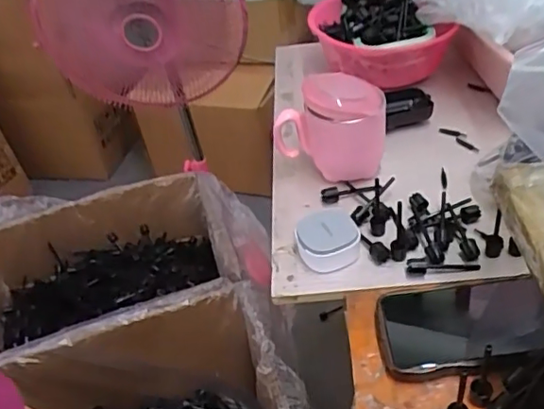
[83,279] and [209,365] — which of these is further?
[83,279]

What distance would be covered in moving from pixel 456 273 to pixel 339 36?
0.37 metres

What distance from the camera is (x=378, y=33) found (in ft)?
2.22

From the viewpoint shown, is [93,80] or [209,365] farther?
[93,80]

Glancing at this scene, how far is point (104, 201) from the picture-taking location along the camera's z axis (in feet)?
3.66

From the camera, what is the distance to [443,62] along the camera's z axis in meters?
0.70

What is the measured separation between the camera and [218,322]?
0.89m

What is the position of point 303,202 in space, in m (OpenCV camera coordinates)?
(0.033, -0.001, 0.589)

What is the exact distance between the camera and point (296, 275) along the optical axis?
0.51 meters

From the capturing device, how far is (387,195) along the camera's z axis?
1.870 feet

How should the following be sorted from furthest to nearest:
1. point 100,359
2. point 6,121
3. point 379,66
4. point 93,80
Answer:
point 6,121
point 93,80
point 100,359
point 379,66

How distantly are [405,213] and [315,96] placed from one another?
141mm

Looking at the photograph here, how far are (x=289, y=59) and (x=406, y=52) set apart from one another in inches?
9.73

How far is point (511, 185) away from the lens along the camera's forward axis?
347 mm

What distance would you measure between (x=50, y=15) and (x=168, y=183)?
354 millimetres

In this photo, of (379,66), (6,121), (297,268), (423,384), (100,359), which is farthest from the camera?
(6,121)

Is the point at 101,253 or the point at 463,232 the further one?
the point at 101,253

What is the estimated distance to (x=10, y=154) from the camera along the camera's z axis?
1866 millimetres

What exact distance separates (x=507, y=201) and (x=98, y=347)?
68.5 cm

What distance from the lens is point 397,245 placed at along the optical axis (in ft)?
1.64

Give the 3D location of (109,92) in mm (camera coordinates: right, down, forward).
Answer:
(-293, -202, 1095)

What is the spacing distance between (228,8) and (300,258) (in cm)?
68.9

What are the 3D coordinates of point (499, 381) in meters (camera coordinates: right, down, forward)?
(0.160, 0.124, 0.384)
